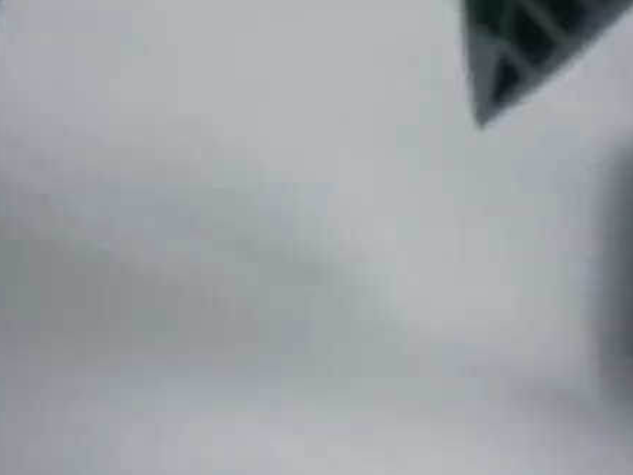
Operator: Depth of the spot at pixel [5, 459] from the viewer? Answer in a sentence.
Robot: From the lens, the spot at pixel [5, 459] is about 0.172 meters away.
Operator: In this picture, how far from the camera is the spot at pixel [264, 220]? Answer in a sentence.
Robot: The spot at pixel [264, 220] is at a depth of 0.157 meters.
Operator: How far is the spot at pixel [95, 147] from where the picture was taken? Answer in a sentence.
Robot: From where the picture was taken, the spot at pixel [95, 147] is about 0.159 meters away.
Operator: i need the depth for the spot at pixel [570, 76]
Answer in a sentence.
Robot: From where the picture was taken, the spot at pixel [570, 76] is about 0.148 meters away.
